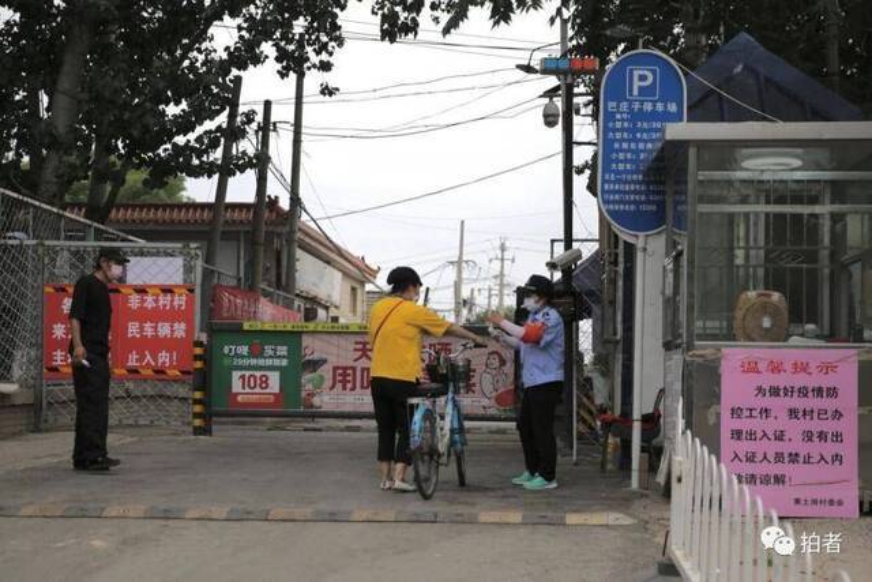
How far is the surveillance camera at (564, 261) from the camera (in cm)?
1052.3
